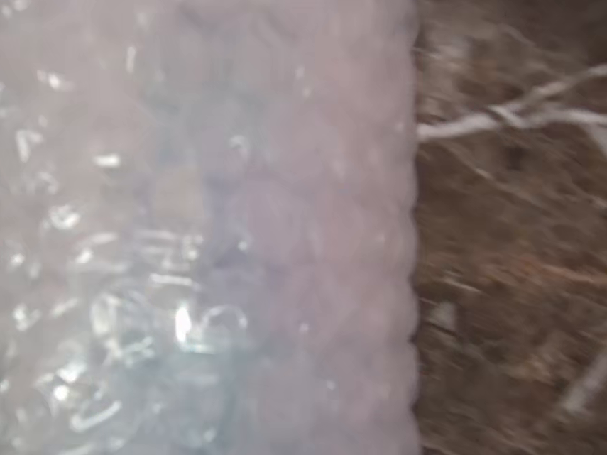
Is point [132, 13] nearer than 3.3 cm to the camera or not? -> no
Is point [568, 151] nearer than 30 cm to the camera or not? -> yes
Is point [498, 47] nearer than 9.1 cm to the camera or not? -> no
